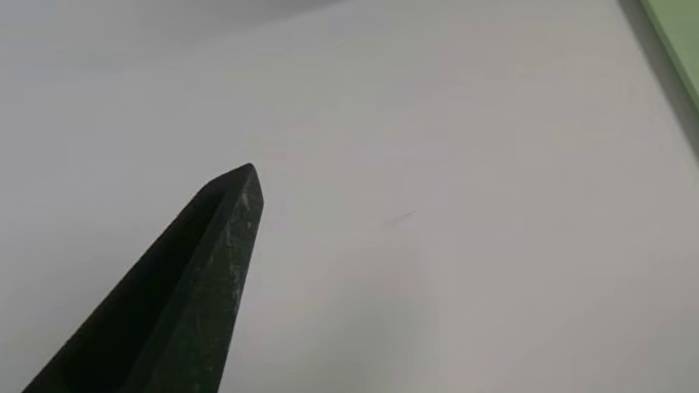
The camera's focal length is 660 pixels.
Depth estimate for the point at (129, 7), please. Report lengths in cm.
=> about 39.3 centimeters
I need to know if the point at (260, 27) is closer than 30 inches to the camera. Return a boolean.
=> true
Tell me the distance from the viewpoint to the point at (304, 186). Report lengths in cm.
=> about 33.0 centimeters
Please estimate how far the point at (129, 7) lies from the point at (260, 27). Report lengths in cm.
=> about 7.9 centimeters
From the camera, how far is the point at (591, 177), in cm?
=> about 29.9 centimeters
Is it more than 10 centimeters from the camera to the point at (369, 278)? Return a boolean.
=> true
